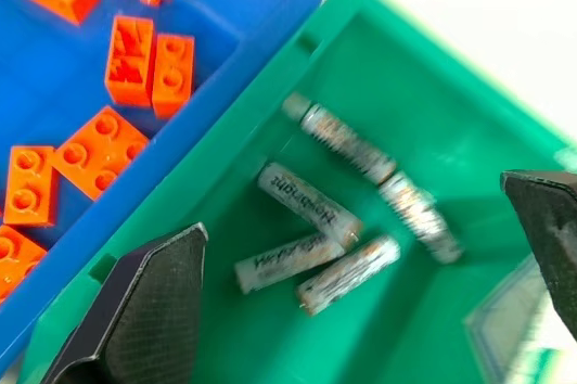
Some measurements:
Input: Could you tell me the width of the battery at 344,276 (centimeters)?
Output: 1.4 centimeters
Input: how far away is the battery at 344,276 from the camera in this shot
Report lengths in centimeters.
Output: 19.6 centimeters
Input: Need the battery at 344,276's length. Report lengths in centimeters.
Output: 5.4 centimeters
